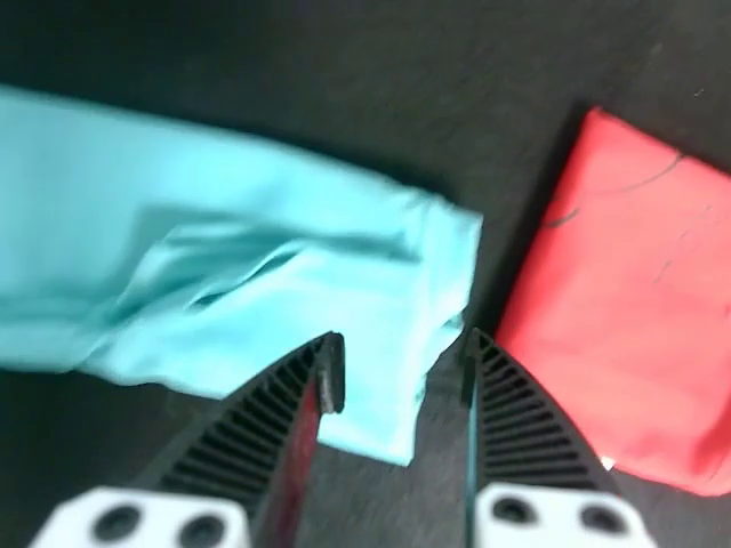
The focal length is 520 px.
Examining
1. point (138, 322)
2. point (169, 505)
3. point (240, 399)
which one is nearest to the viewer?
point (169, 505)

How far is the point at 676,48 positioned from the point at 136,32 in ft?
0.86

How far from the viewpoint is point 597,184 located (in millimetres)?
254

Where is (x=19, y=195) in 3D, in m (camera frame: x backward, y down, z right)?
(-0.241, -0.033, -0.158)

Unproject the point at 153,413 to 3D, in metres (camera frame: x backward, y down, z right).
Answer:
(-0.256, 0.072, -0.102)

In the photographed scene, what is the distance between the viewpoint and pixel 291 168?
0.25 meters

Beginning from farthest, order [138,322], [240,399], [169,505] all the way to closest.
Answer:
1. [138,322]
2. [240,399]
3. [169,505]

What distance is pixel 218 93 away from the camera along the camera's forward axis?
0.806ft

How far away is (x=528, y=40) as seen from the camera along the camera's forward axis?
0.833 ft

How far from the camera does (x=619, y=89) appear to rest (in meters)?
0.26

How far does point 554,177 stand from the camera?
26.2 centimetres

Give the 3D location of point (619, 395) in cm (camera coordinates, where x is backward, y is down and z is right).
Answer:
(-26.0, 6.4, 12.9)

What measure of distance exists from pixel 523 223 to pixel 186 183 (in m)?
0.17

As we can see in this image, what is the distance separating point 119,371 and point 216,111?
130 mm

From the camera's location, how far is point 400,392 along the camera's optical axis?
25.5cm

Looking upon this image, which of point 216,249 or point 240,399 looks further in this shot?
point 216,249

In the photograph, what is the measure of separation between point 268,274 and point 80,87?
123mm

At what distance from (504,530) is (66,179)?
0.24m

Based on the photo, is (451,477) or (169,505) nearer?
(169,505)

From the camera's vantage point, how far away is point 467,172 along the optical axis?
0.26 meters

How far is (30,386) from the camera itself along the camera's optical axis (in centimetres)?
25.1

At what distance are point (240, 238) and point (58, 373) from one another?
4.34 inches

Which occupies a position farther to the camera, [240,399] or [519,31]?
[519,31]
